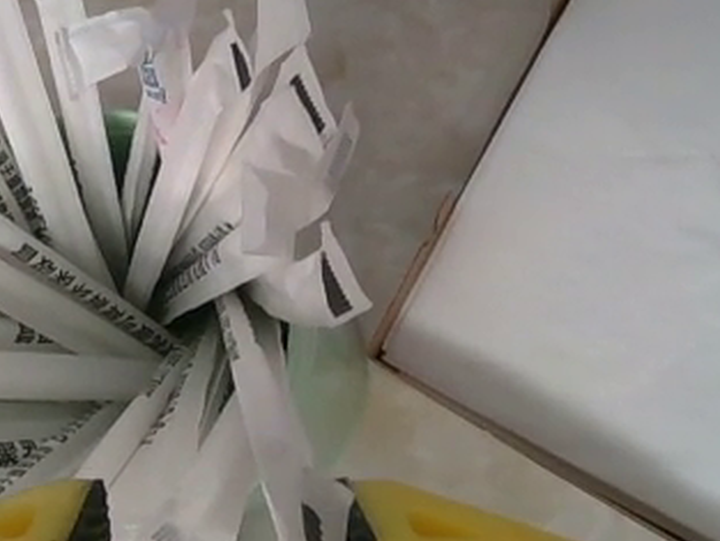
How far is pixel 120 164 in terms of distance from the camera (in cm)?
21.7

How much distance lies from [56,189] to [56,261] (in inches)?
0.80

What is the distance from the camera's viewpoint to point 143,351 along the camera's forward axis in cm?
25.6

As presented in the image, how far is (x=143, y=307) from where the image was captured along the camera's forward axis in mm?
250

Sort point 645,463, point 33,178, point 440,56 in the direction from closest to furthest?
point 33,178 → point 645,463 → point 440,56

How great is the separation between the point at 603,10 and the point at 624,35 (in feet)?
0.039

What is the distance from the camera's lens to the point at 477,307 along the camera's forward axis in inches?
12.47

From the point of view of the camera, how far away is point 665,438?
0.303m

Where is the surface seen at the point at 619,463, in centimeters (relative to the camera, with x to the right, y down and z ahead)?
(7.9, 5.9, 30.2)

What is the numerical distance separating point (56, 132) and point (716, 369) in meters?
0.216

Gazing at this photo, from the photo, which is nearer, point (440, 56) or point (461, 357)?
point (461, 357)

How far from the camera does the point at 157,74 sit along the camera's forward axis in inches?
6.15

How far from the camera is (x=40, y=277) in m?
0.223

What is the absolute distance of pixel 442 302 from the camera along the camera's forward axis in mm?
318

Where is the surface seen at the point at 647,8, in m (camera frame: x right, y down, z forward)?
(0.100, -0.092, 0.327)

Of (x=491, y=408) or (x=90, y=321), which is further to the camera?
(x=491, y=408)

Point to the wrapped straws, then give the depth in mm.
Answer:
(56,242), 226 mm

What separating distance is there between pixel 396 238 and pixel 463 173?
36mm
